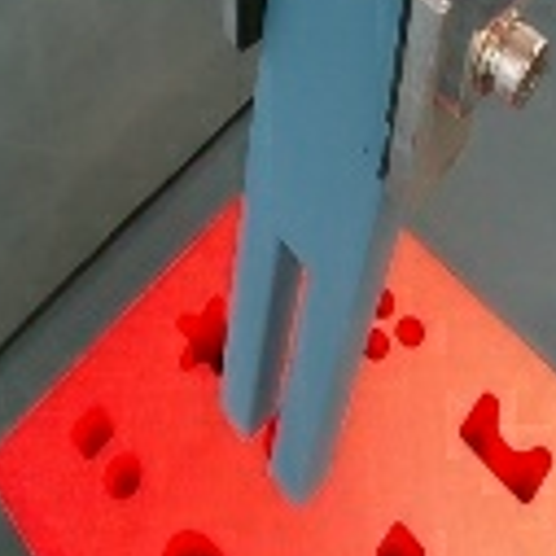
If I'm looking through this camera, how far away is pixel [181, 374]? ~356 mm.
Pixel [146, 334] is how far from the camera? ~366 mm.
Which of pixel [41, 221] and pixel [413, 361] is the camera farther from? Pixel [41, 221].
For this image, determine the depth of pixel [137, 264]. ~446 mm.
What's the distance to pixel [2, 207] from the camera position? ~407 mm.
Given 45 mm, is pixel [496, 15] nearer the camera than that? Nope.
